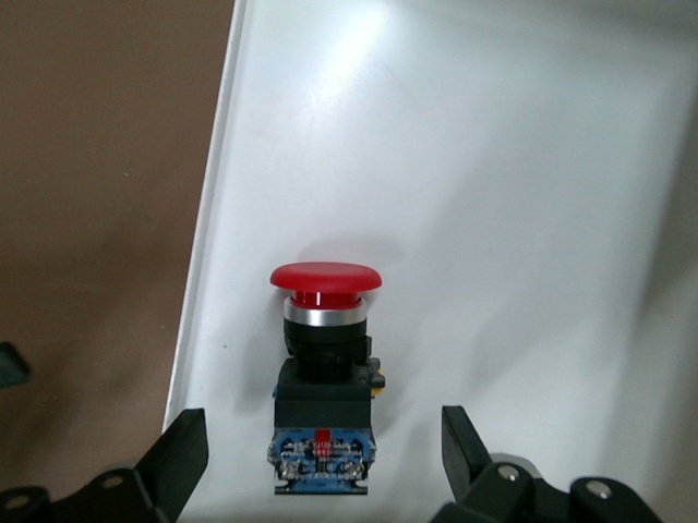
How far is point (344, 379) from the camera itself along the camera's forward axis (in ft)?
0.67

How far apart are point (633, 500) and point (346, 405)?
0.13 meters

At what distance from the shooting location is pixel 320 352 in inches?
8.02

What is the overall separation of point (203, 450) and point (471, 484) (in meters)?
0.10

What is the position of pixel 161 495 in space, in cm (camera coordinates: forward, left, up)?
(11.6, 5.2, -6.4)

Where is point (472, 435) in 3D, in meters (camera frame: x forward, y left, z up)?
(0.127, -0.037, -0.052)

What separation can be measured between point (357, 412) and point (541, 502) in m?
0.11

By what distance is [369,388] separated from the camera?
20.3 cm

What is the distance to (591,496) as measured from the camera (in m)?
0.09

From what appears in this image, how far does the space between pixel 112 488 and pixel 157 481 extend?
0.01 meters

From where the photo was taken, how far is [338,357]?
0.671 feet

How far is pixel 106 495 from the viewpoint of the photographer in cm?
10.0

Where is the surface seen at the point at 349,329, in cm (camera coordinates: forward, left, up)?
(20.4, 0.1, -3.2)

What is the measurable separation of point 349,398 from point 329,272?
6.1 centimetres

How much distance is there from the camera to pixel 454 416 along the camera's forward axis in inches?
5.59

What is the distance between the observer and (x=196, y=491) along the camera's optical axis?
211 millimetres

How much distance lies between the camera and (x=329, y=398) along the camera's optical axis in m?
0.20
